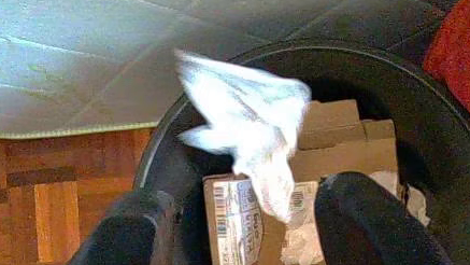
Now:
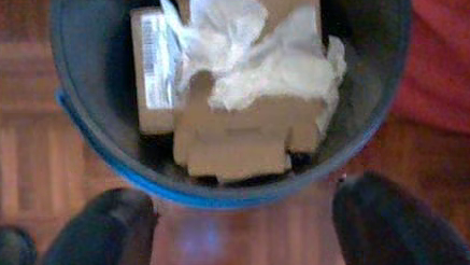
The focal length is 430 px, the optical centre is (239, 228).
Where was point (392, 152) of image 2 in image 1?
out of view
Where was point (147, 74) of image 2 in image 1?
[220, 235]
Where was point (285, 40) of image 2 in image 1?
hidden
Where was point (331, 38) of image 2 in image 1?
[411, 189]
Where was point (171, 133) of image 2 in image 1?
out of view
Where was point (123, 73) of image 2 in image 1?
[196, 235]
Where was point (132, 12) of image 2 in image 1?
[205, 179]
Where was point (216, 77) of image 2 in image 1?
[288, 227]
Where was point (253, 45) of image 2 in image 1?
hidden
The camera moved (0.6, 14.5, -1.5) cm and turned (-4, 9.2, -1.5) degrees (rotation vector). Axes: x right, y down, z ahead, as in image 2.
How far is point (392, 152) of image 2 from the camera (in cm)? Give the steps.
Same point in image 1: out of view, so can't triangulate
Estimated depth ≈ 63.8 cm
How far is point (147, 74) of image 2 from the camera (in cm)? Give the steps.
Same point in image 1: (220, 235)
Lens distortion: small
Without the rotation = (220, 235) rotated by (4, -9.2, 1.5) degrees = (150, 203)
Parallax in y = 203 - 74 = 129 px
Pixels from centre = 203 - 228 = -25 px
Depth = (focal length × move down - pixels from centre × move ahead) / parallax = (430 × 14.5 - (-25) × (-1.5)) / 129 = (6235 - 37.5) / 129 = 6197.5 / 129 = 48.0 cm
